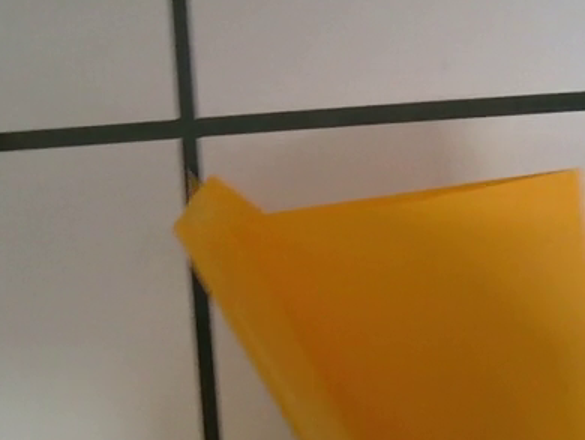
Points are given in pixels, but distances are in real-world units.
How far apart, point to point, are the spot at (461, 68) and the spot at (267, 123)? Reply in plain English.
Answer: The 3D distance between the spot at (461, 68) and the spot at (267, 123) comes to 41 mm.
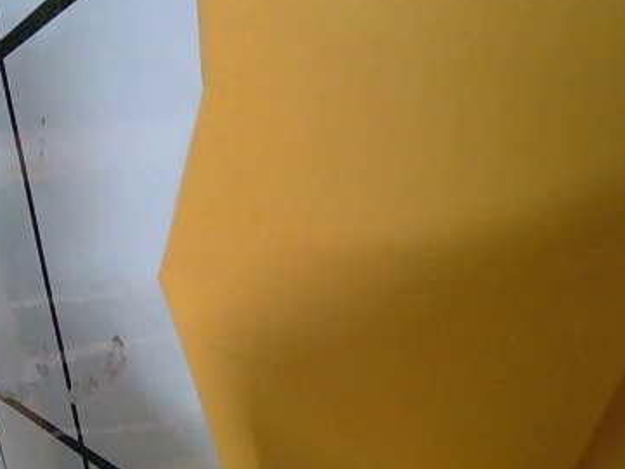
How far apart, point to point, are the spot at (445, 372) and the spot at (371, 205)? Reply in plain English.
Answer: The 3D distance between the spot at (445, 372) and the spot at (371, 205) comes to 18 mm.
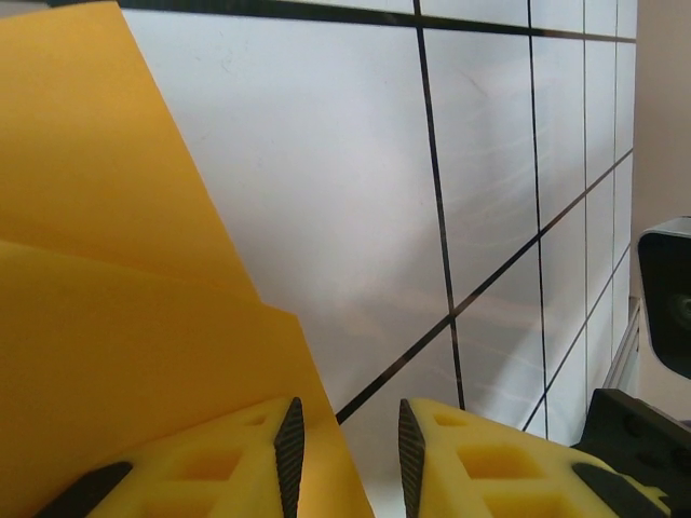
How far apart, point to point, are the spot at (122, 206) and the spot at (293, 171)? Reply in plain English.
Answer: The 3D distance between the spot at (122, 206) and the spot at (293, 171) comes to 40 mm.
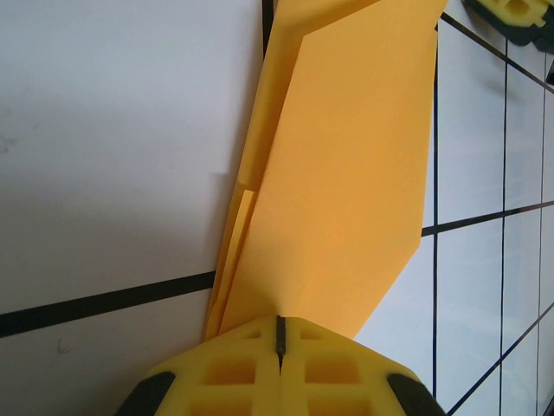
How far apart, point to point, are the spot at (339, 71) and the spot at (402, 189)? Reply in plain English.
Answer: The 3D distance between the spot at (339, 71) and the spot at (402, 189) comes to 57 mm.
